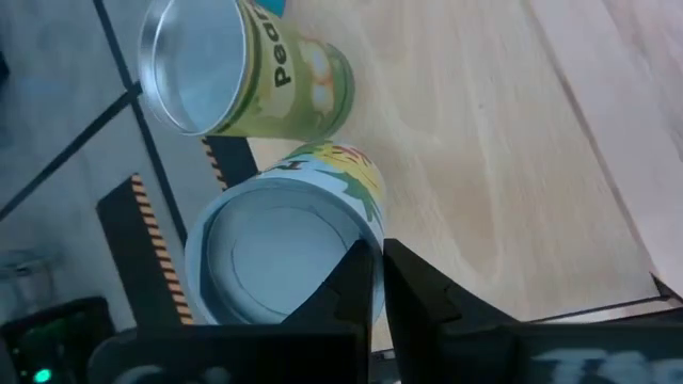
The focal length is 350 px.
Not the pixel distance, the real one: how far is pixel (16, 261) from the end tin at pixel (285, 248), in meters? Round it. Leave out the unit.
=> 3.34
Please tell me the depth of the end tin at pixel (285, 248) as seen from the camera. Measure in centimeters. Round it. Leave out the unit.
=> 12
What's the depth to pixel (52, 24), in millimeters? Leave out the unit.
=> 2221
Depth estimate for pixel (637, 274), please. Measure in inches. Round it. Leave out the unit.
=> 6
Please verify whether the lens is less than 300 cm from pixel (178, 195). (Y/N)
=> Y
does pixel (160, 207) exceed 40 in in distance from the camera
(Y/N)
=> Y
